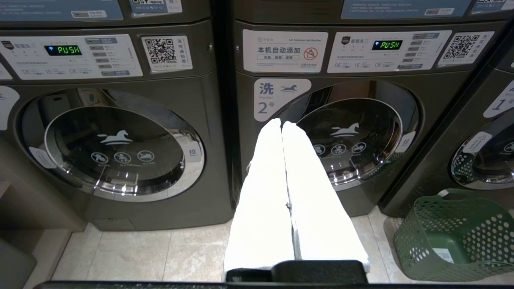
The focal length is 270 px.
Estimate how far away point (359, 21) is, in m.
0.572
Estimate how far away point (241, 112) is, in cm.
79.5
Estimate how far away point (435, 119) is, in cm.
86.6
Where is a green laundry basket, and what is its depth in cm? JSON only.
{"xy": [454, 237], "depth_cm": 126.9}
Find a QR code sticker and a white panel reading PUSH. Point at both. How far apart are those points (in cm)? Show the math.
QR code sticker: at (166, 48), depth ≈ 60.5 cm
White panel reading PUSH: at (91, 56), depth ≈ 59.2 cm
Offset in the image plane ≈ 16.6 cm
Depth offset = 60.5 - 59.2 = 1.3 cm
Straight-line distance = √(offset in the image plane² + depth offset²) = √(16.6² + 1.3²) = 16.7 cm
